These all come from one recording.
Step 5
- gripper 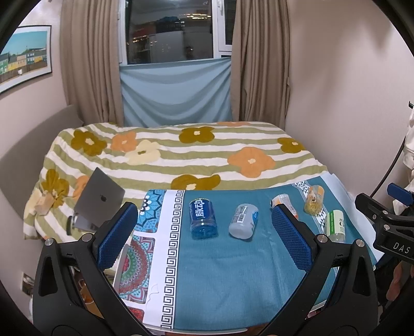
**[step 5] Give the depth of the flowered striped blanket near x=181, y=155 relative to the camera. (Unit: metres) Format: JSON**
{"result_m": 0.974}

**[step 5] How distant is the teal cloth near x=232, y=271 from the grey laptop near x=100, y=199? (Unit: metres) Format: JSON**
{"result_m": 0.607}

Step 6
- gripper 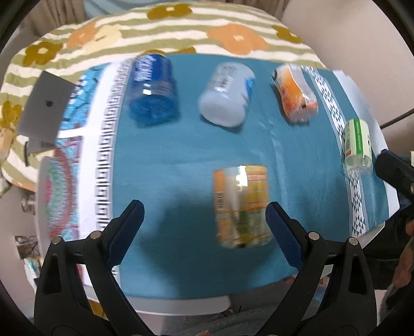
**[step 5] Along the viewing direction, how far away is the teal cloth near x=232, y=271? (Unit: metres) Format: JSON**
{"result_m": 0.282}

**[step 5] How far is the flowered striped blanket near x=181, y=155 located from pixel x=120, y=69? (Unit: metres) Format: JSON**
{"result_m": 1.073}

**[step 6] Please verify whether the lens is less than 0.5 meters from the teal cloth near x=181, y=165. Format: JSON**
{"result": true}

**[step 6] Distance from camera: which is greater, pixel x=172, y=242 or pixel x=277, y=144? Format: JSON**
{"result": "pixel x=277, y=144"}

